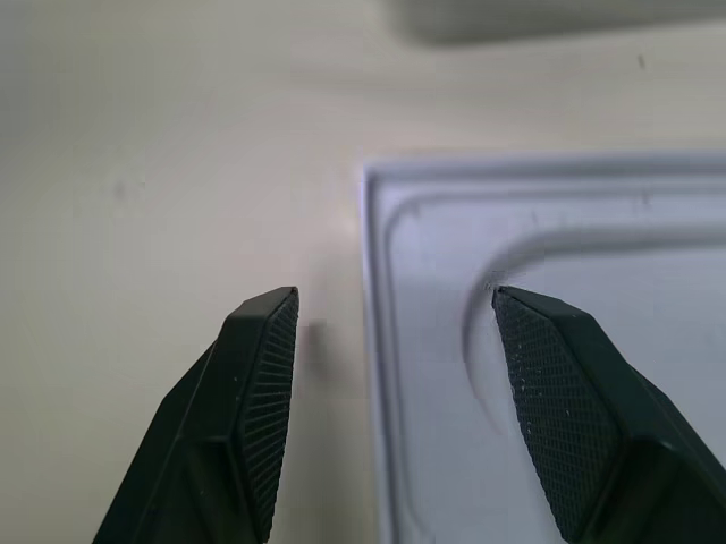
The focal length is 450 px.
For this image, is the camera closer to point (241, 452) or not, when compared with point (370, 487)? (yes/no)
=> Yes.
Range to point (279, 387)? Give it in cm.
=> Around 7.9 centimeters.
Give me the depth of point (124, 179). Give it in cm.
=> Around 14.1 centimeters.
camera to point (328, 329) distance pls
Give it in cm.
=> Around 11.4 centimeters.
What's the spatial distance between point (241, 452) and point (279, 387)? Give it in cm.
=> Around 2.0 centimeters.
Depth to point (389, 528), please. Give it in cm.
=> Around 9.4 centimeters.
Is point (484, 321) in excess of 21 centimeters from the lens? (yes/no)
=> No.
